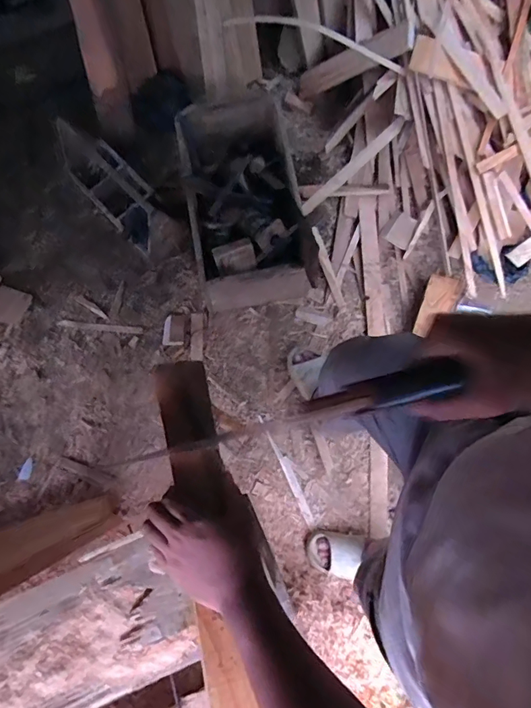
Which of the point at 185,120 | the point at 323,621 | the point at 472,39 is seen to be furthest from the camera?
the point at 472,39

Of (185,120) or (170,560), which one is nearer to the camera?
(170,560)

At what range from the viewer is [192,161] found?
130.7 cm

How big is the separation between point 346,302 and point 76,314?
2.878 ft

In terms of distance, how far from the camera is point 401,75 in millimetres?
1400

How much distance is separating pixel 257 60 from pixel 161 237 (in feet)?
2.857

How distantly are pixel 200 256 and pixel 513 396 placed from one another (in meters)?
1.074

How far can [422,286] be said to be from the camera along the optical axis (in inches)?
55.68

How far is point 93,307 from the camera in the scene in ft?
4.660

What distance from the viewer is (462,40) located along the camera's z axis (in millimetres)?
1406

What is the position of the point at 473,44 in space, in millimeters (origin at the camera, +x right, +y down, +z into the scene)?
(669, -995, 1405)

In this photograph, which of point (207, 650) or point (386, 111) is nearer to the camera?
point (207, 650)

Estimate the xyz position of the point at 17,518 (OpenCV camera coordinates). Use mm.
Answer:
(-668, 444, 1177)

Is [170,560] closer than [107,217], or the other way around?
[170,560]

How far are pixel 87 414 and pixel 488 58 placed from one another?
1668mm

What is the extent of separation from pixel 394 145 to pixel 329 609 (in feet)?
4.668

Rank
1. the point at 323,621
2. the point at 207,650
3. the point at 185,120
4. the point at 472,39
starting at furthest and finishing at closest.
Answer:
the point at 472,39
the point at 185,120
the point at 323,621
the point at 207,650

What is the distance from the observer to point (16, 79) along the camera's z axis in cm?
154.6

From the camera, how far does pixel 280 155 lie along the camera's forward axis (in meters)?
1.341

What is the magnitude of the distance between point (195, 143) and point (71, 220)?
21.15 inches

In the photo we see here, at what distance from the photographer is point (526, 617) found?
0.249 metres

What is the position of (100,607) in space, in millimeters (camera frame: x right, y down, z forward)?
(-206, 314, 542)

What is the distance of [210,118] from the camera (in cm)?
124.3
